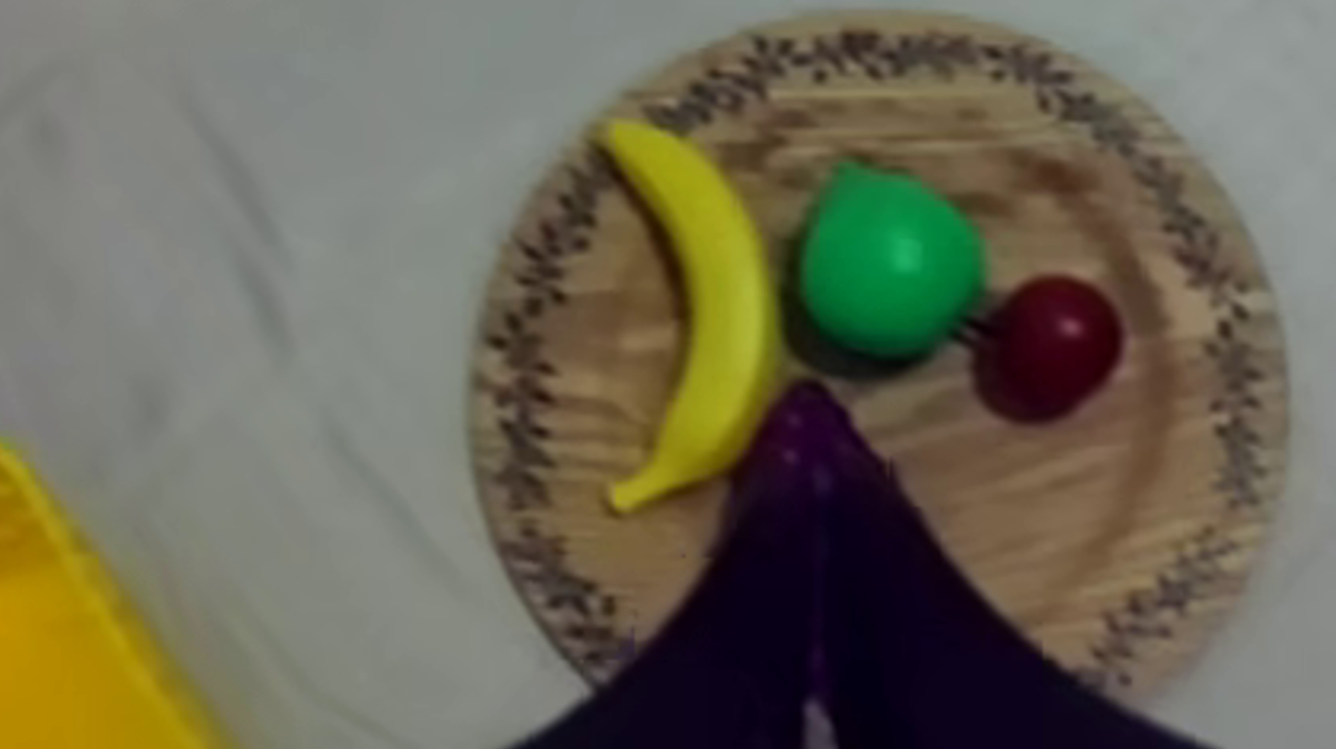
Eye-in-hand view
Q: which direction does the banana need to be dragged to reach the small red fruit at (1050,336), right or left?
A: right
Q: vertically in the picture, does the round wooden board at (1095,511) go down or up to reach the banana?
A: up
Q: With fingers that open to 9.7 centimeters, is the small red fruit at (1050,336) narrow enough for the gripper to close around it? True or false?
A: true
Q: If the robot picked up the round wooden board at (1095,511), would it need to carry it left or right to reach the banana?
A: left
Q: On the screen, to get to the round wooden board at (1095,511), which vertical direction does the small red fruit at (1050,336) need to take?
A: down
